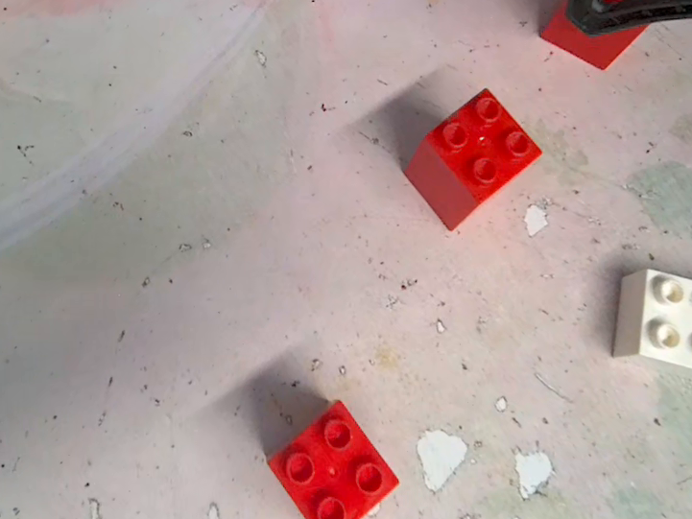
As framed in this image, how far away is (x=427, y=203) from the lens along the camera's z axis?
0.279m

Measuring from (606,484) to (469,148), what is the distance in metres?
0.130

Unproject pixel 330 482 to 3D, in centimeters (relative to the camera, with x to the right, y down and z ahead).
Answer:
(-0.7, 6.7, 21.9)

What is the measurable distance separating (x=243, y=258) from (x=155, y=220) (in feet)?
0.132

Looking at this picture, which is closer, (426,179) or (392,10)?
(426,179)

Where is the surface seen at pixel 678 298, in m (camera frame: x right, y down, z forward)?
(0.120, 0.012, 0.261)

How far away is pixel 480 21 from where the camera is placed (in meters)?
0.298

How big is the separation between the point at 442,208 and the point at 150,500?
15.6 cm

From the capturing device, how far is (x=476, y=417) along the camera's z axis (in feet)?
0.872

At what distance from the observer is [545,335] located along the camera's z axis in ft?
0.902

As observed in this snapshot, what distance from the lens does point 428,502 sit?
0.846ft

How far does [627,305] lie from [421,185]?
90 mm

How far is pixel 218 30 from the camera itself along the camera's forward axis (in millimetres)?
283

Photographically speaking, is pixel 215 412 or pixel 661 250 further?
pixel 661 250

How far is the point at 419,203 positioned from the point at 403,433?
3.41 inches

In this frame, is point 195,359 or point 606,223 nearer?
point 195,359

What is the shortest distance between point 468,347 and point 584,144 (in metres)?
0.098

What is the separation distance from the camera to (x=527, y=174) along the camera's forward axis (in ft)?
0.941

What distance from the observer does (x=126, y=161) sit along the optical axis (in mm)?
267

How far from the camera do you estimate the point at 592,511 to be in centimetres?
26.5

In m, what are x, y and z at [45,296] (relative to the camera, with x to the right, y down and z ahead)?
(-0.124, 0.015, 0.254)
